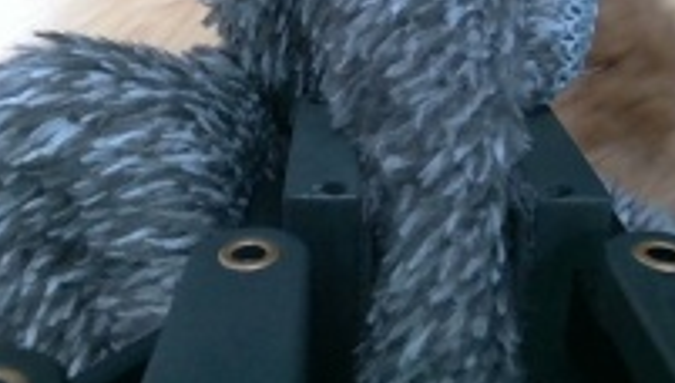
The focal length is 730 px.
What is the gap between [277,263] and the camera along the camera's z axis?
0.08 meters

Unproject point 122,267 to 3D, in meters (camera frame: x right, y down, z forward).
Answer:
(-0.032, 0.011, 0.112)

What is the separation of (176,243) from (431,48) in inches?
1.98

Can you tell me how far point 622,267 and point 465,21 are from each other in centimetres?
3.5

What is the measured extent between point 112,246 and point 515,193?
61mm

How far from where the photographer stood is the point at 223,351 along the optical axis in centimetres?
6.4

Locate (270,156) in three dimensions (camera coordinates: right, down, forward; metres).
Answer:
(-0.012, -0.006, 0.128)

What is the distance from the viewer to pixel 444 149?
0.280 feet

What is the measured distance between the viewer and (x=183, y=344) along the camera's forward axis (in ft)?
0.21

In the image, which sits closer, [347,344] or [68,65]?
[347,344]

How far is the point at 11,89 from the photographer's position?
11.9cm

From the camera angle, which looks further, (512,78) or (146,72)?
(146,72)

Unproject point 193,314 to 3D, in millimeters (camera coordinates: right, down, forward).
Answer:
(-13, 11, 69)

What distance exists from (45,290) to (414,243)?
61 mm

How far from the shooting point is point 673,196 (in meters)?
0.27

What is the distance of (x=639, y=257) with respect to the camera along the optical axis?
7.4 cm

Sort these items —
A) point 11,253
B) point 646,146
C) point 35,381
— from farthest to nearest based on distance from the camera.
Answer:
point 646,146, point 11,253, point 35,381

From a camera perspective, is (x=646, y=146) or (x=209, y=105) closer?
(x=209, y=105)

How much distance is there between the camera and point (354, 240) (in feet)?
0.27

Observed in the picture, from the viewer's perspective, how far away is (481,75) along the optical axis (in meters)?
0.09

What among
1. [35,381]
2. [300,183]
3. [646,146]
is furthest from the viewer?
[646,146]

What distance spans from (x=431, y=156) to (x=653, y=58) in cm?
26.2

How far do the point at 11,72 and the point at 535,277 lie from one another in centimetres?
9.1
